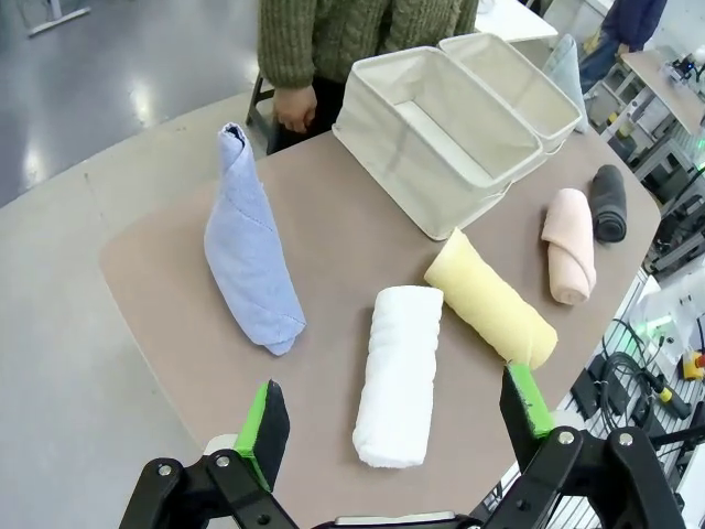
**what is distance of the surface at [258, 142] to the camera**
172.1 cm

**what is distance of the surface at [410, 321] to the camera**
46.6 cm

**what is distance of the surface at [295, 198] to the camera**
58.9 cm

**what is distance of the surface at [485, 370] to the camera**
54.4 cm

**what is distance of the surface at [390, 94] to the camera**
67.6 cm

